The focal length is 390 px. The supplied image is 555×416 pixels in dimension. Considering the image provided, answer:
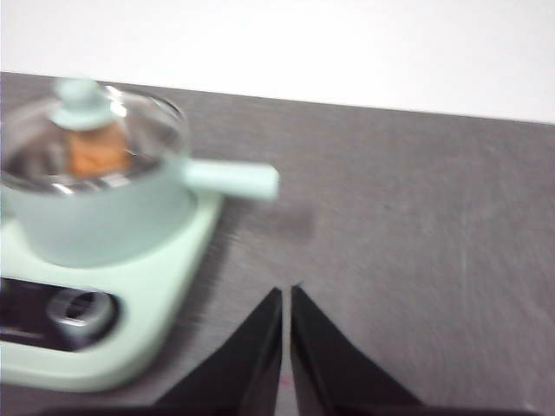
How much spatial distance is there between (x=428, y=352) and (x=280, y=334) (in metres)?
0.287

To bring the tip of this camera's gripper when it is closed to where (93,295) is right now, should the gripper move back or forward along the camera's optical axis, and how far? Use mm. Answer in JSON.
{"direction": "forward", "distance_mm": 163}

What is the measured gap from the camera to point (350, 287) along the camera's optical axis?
399 millimetres

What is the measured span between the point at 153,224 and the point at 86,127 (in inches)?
3.63

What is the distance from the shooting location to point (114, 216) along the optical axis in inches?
11.96

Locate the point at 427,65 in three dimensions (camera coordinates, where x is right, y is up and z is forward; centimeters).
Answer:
(24.5, 24.4, 67.7)

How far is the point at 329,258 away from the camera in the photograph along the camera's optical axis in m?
0.428

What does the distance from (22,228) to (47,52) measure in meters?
0.582

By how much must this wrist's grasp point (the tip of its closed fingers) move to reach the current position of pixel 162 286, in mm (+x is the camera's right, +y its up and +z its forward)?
(-100, -35, 196)

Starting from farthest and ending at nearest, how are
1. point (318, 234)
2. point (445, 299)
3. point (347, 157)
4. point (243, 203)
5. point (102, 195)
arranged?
point (347, 157) > point (243, 203) > point (318, 234) > point (445, 299) > point (102, 195)

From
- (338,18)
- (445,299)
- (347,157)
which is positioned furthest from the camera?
(338,18)

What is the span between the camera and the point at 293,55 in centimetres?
69.8

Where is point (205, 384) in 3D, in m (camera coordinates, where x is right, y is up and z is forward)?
(-0.014, -0.033, 0.072)

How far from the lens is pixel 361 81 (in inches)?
27.83

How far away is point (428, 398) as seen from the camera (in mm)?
316

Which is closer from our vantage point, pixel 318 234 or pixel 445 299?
pixel 445 299

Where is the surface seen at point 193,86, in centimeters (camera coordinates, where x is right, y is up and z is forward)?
(-17.4, 23.2, 75.4)

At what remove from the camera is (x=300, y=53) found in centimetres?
69.3

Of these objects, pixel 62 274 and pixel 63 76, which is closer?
pixel 62 274

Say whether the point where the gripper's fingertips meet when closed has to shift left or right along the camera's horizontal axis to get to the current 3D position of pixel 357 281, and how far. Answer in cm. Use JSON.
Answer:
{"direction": "right", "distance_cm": 7.5}

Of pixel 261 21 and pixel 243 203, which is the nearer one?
pixel 243 203

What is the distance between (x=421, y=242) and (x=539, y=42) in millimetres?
434

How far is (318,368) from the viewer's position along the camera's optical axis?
7.7cm

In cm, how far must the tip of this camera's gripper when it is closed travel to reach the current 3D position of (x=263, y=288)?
27.5

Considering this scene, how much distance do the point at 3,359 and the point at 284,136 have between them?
46.2 cm

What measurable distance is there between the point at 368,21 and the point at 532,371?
55.3cm

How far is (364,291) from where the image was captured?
395mm
